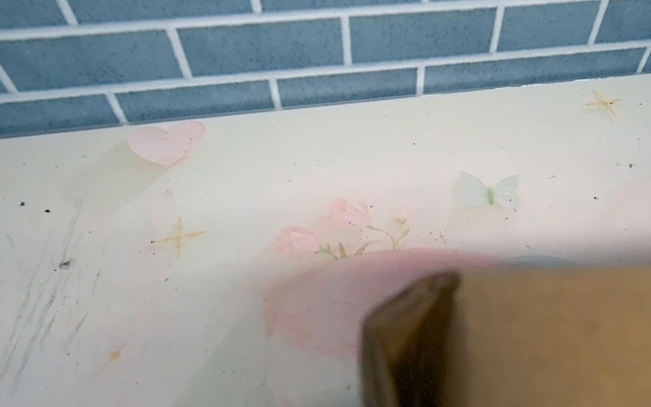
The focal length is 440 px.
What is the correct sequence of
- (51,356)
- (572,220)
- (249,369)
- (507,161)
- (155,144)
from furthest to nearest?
1. (155,144)
2. (507,161)
3. (572,220)
4. (51,356)
5. (249,369)

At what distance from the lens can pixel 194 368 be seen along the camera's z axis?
0.222 m

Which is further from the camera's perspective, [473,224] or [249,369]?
[473,224]

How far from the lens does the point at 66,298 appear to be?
265 mm

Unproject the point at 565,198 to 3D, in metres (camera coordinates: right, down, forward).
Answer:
(0.159, -0.003, 0.273)

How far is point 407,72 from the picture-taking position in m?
0.402

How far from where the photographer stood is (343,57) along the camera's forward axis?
393 mm

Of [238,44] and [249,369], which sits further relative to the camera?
[238,44]

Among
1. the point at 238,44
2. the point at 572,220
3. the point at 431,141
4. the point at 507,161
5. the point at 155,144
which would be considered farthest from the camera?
the point at 238,44

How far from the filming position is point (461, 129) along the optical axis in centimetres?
33.6

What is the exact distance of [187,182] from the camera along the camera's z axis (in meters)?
0.323

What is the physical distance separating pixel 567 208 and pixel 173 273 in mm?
244

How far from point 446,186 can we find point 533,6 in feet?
0.604

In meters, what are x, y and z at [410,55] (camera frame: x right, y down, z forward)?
(0.075, -0.113, 0.393)

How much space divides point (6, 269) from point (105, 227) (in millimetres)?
53

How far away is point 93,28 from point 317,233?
22.3 cm

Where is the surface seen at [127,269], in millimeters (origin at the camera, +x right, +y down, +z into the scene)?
(-110, 38, 274)

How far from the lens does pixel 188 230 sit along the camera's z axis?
11.48 inches

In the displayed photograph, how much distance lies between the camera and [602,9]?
37.2 cm

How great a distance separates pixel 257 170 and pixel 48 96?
18.7 centimetres

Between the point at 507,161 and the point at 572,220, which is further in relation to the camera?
the point at 507,161

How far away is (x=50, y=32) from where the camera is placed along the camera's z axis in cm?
37.4

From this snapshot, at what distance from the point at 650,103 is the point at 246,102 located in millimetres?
338
